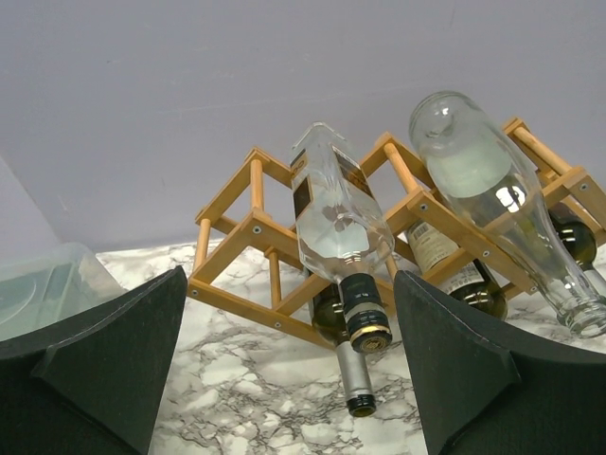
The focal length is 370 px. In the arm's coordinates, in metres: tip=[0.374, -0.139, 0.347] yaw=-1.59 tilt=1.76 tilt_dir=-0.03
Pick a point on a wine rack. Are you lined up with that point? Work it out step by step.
Wine rack: at (569, 184)
Where the gripper would land, going straight down: below the image
Error right in the image ≈ 0.245 m
Error up in the image ≈ 0.188 m
Image right, in the arm's axes = (cos(yaw), sin(yaw)) = (cos(-1.59), sin(-1.59)) = (-0.019, -1.000)
Image up, in the arm's axes = (-sin(yaw), cos(yaw)) = (1.000, -0.019)
Move = error right × image right + error up × image up = 0.245 × (-0.019, -1.000) + 0.188 × (1.000, -0.019) = (0.183, -0.249) m
New position = tip + move = (0.374, -0.139) + (0.183, -0.249) = (0.557, -0.388) m
Distance to move = √(0.183² + (-0.249)²) = 0.309 m
Lined up (within 0.02 m)? 0.309 ≥ 0.02, so no
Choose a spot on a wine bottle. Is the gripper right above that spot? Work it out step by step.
Wine bottle: at (325, 307)
Where the gripper would land, going straight down: below the image
Error right in the image ≈ 0.014 m
Error up in the image ≈ 0.166 m
Image right, in the arm's axes = (cos(yaw), sin(yaw)) = (cos(-1.59), sin(-1.59)) = (-0.019, -1.000)
Image up, in the arm's axes = (-sin(yaw), cos(yaw)) = (1.000, -0.019)
Move = error right × image right + error up × image up = 0.014 × (-0.019, -1.000) + 0.166 × (1.000, -0.019) = (0.166, -0.017) m
New position = tip + move = (0.374, -0.139) + (0.166, -0.017) = (0.540, -0.156) m
Distance to move = √(0.166² + (-0.017)²) = 0.167 m
Lined up (within 0.02 m)? 0.167 ≥ 0.02, so no
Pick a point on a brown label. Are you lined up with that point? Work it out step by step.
Brown label: at (352, 172)
Where the gripper would land, going straight down: below the image
Error right in the image ≈ 0.048 m
Error up in the image ≈ 0.219 m
Image right, in the arm's axes = (cos(yaw), sin(yaw)) = (cos(-1.59), sin(-1.59)) = (-0.019, -1.000)
Image up, in the arm's axes = (-sin(yaw), cos(yaw)) = (1.000, -0.019)
Move = error right × image right + error up × image up = 0.048 × (-0.019, -1.000) + 0.219 × (1.000, -0.019) = (0.218, -0.052) m
New position = tip + move = (0.374, -0.139) + (0.218, -0.052) = (0.592, -0.191) m
Distance to move = √(0.218² + (-0.052)²) = 0.224 m
Lined up (within 0.02 m)? 0.224 ≥ 0.02, so no
